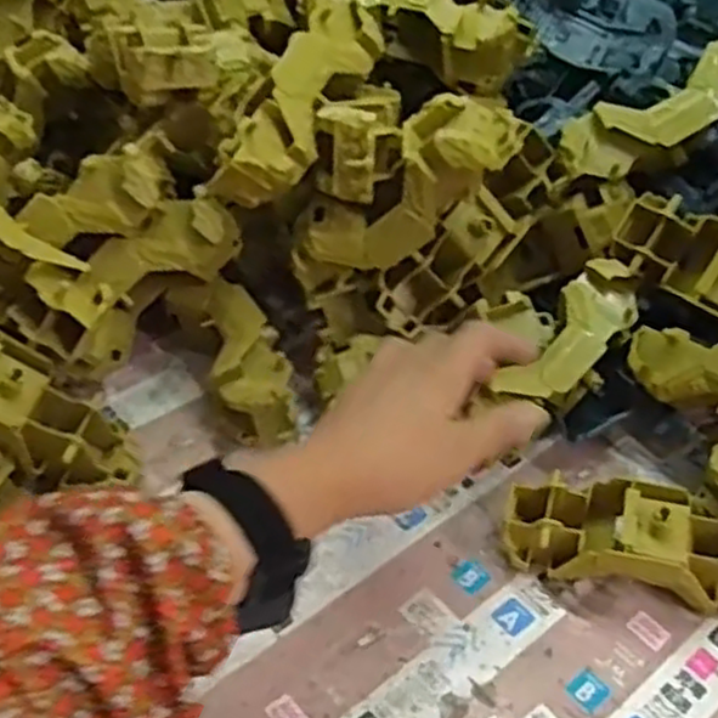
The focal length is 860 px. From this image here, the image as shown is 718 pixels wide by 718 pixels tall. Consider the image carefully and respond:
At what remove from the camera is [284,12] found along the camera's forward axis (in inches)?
27.46

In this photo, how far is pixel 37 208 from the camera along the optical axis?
0.570 m

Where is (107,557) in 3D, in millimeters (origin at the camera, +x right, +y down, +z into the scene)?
(-94, 75, 328)

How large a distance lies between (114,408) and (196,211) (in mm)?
150

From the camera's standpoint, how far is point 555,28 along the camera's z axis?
0.664 meters

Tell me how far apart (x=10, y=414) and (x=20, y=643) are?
0.251m

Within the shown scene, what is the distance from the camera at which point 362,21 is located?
1.956ft

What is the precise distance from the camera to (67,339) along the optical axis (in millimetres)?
547

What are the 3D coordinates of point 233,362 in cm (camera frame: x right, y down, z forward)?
(-8.1, 0.3, 57.5)

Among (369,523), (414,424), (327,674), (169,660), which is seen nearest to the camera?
(169,660)

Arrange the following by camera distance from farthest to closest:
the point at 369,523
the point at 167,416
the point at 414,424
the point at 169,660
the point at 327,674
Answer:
1. the point at 167,416
2. the point at 369,523
3. the point at 327,674
4. the point at 414,424
5. the point at 169,660

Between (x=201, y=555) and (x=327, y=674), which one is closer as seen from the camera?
(x=201, y=555)

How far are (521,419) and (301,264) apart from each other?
20.7 centimetres

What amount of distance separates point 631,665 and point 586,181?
326 millimetres

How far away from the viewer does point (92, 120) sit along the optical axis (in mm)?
717

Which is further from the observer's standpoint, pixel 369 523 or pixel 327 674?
pixel 369 523

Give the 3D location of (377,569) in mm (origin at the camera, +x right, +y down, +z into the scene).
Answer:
(11, 128, 516)

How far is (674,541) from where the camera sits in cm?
47.4

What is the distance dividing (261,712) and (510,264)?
1.258ft

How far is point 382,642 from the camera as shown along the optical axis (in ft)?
1.582

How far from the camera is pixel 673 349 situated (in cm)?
54.0

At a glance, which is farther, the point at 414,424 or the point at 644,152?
the point at 644,152

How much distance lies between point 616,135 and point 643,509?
0.852ft
